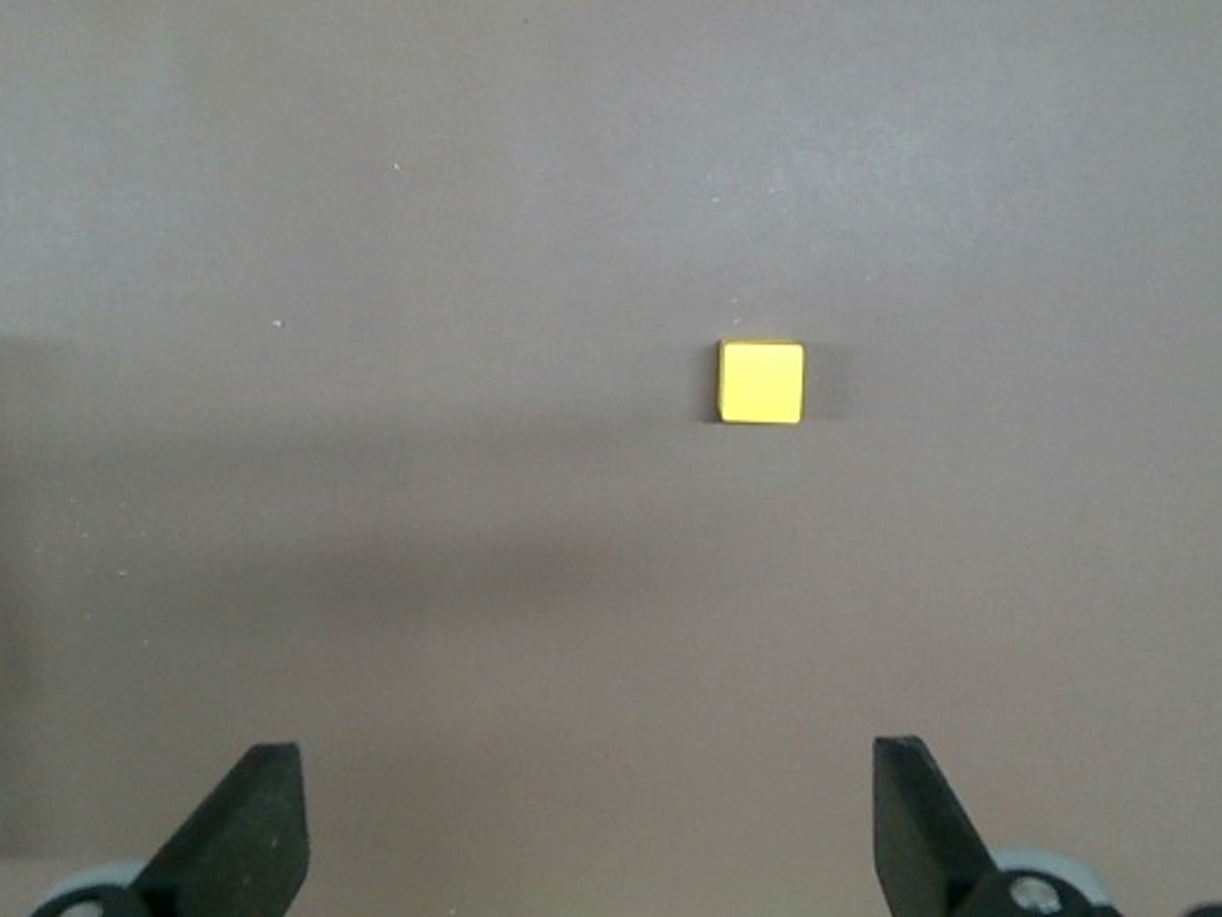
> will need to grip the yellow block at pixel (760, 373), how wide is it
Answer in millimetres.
54 millimeters
